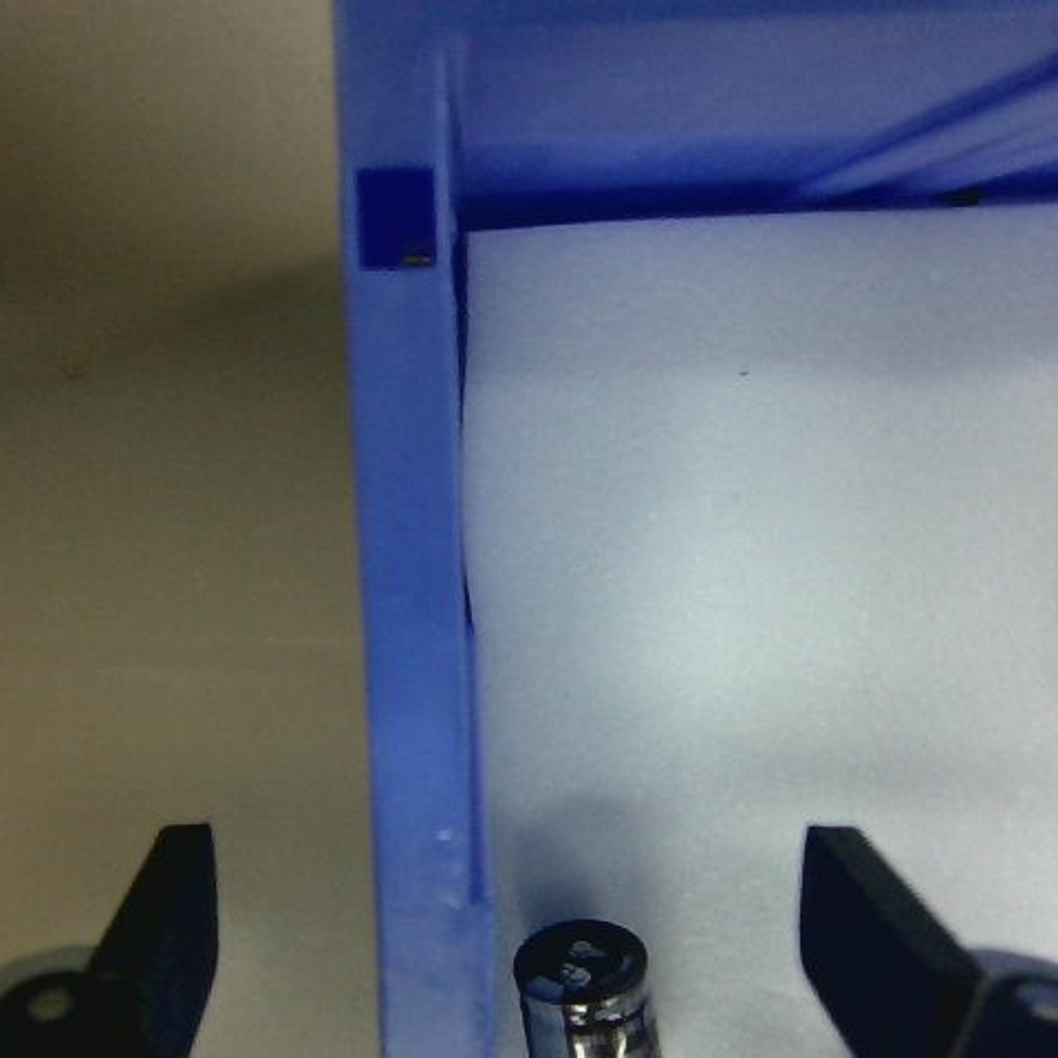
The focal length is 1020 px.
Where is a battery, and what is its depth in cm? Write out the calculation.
Position in the image: (587, 979)
Edge pixels: (516, 988), (649, 988)
Size in pixels = 649 - 516 = 133 px
Real size ≈ 2.8 cm
Depth = focal length · real size / size in pixels = 1020 · 2.8 / 133 = 21.5 cm
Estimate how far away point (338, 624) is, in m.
0.257
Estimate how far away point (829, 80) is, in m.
0.129
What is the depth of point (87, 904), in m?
0.270
